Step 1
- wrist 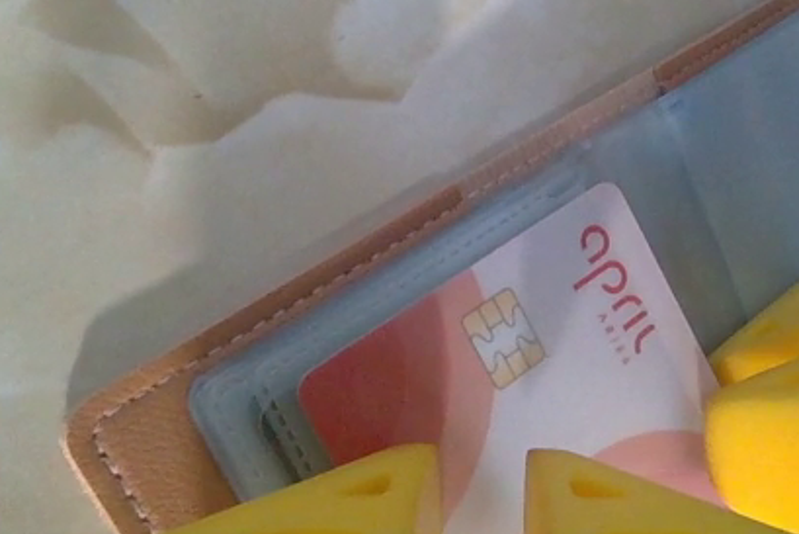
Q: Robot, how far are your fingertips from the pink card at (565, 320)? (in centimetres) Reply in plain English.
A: The pink card at (565, 320) is located 2.6 cm from the end effector's fingertips.
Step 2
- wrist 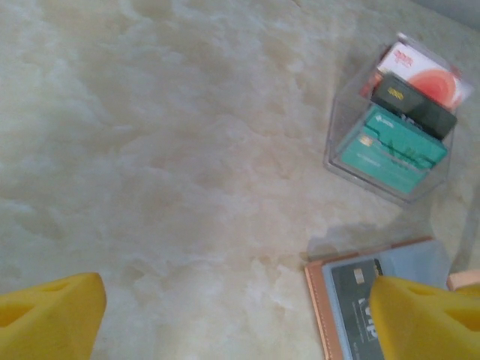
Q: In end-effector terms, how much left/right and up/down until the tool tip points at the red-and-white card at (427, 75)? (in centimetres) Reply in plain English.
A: In the plane perpendicular to the gripper's axis, the tool must move to align with the red-and-white card at (427, 75) by 17.8 cm to the right and 4.2 cm up.
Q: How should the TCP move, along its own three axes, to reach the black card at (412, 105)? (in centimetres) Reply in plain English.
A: From the current fingertip position, the black card at (412, 105) is reached by moving 16.5 cm to the right, 1.7 cm up and 21.1 cm forward.
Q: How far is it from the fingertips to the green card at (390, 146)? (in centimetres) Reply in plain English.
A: Distance from the fingertips to the green card at (390, 146): 23.8 cm.
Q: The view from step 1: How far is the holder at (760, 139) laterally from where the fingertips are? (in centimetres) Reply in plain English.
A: Seen from the wrist camera, the holder at (760, 139) is offset from the fingertips by 5.2 cm to the right.
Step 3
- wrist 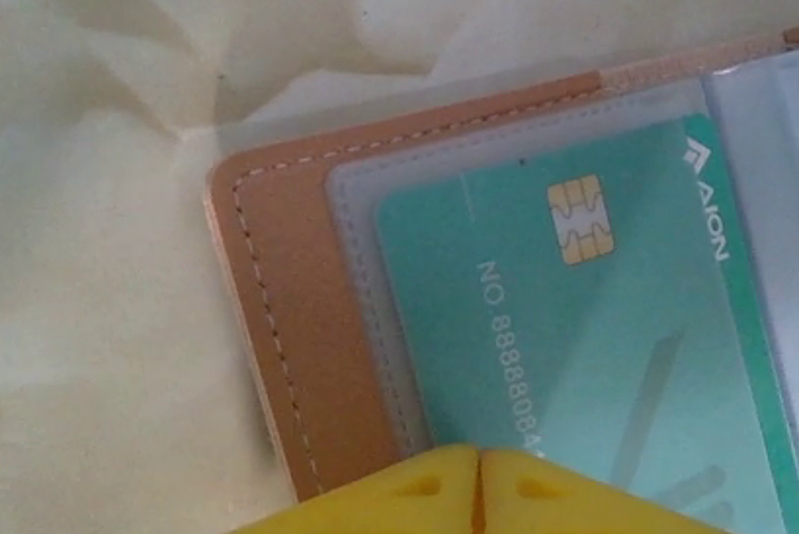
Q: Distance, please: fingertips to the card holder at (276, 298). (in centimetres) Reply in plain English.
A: The card holder at (276, 298) is located 3.4 cm from the end effector's fingertips.
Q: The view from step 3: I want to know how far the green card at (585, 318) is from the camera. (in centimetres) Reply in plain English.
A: The z-distance from the camera to the green card at (585, 318) is 10.3 cm.
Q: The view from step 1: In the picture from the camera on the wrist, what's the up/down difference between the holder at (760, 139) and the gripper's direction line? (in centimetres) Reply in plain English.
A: Seen from the wrist camera, the holder at (760, 139) sits off the gripper axis vertically, at 2.0 cm up.
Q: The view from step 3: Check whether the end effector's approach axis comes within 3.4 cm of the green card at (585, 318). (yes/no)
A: Yes.
